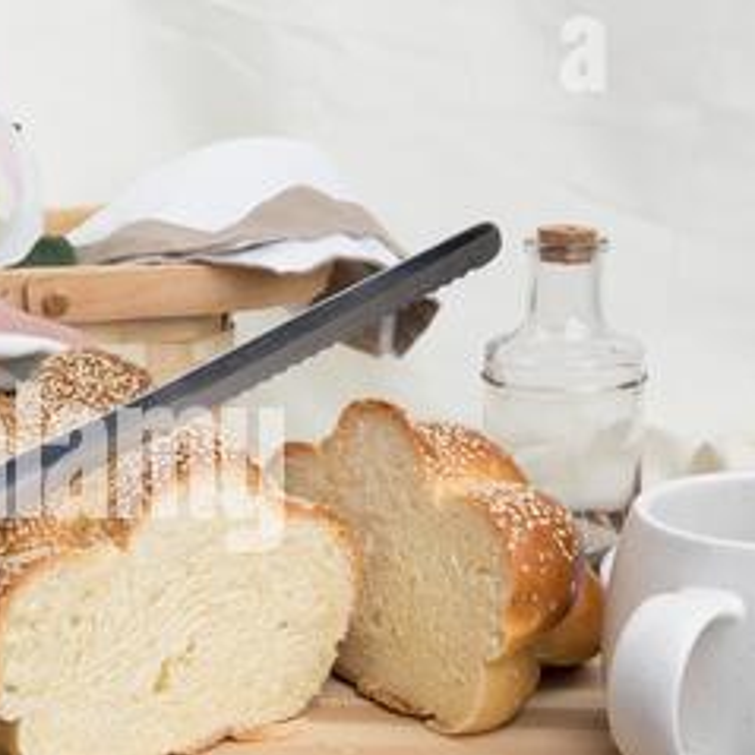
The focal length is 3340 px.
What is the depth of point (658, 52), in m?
1.518
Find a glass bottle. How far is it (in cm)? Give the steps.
Pixel: (570, 386)
Opposite edges: (551, 229), (595, 557)
Size in the image = √((595 − 551)² + (557 − 229)²) = 331 px
Physical size ≈ 12.4 cm
Depth = focal length × physical size ÷ size in the image = 3340 × 12.4 ÷ 331 = 125.1 cm
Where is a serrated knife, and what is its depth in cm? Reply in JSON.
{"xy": [203, 383], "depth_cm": 109.4}
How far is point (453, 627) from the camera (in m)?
1.118
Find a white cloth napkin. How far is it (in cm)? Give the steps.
Pixel: (235, 200)
Opposite edges: (80, 225), (399, 257)
Size in the image = √((399 − 80)² + (257 − 225)²) = 321 px
Physical size ≈ 12.8 cm
Depth = focal length × physical size ÷ size in the image = 3340 × 12.8 ÷ 321 = 133.2 cm
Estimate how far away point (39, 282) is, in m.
1.246
